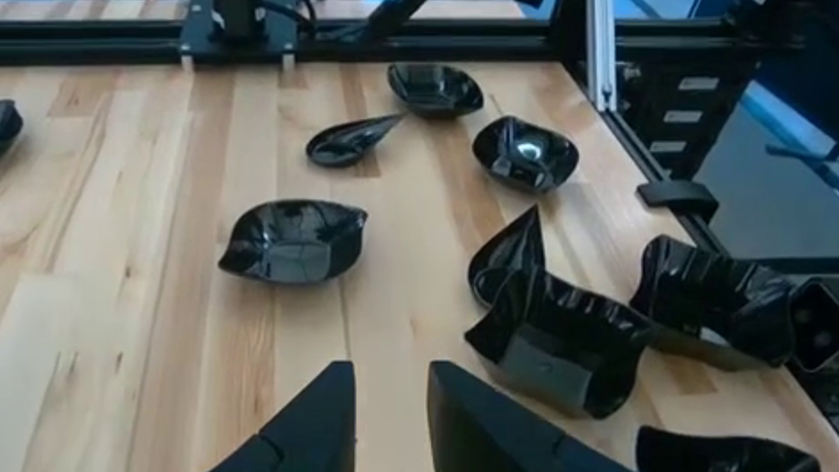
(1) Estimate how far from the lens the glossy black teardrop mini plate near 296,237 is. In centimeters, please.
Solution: That's 38.9cm.
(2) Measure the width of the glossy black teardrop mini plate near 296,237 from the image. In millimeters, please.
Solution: Looks like 87mm.
